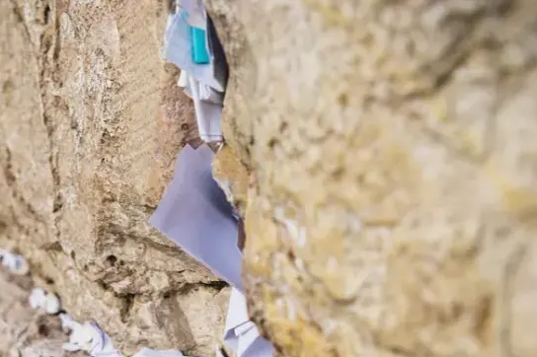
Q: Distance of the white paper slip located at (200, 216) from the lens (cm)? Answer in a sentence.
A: Relative to the camera, the white paper slip located at (200, 216) sits at a depth of 57.4 cm.
